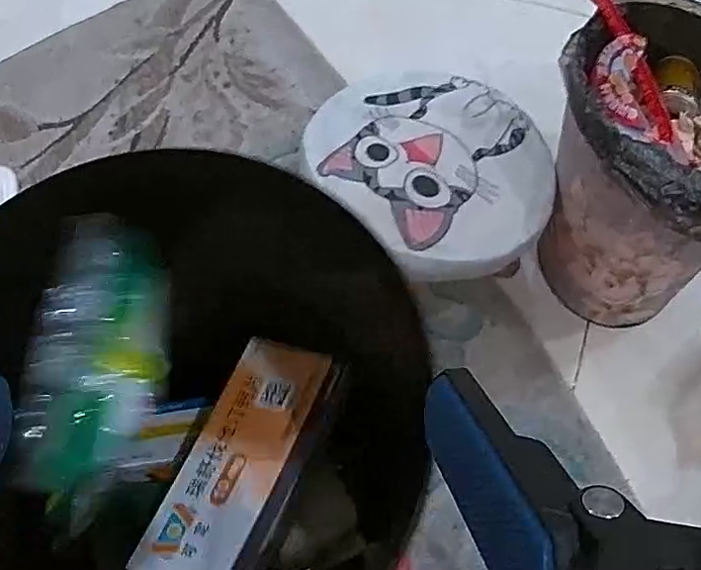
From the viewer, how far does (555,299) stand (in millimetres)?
720

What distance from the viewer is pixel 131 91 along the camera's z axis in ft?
3.02

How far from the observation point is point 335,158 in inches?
24.36

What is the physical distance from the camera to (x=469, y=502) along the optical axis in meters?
0.10

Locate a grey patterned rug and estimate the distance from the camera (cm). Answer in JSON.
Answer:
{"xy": [145, 68], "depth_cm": 94.3}

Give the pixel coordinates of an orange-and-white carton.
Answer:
(234, 474)

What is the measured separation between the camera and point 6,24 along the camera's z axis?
106.3 centimetres

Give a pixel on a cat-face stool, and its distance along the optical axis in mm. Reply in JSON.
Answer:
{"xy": [422, 167], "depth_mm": 602}

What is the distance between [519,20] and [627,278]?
22.78 inches

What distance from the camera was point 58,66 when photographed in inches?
38.17

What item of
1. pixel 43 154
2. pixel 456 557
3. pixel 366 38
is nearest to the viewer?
pixel 456 557

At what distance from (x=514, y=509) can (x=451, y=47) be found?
3.134 feet

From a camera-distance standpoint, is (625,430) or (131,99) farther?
(131,99)

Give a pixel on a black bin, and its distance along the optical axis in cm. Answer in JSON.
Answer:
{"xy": [7, 306], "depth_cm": 23.1}

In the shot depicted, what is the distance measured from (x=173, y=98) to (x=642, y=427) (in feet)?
2.68

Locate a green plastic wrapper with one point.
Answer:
(96, 385)

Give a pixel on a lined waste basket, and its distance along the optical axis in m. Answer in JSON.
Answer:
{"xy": [659, 227], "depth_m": 0.488}

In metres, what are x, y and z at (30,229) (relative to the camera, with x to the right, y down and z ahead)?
(-0.129, -0.021, 0.222)

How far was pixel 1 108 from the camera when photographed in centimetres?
92.9

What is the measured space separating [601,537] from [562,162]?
0.57m

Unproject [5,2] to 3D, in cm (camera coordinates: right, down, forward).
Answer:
(-76.0, -63.8, 110.8)

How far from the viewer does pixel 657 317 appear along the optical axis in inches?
27.64
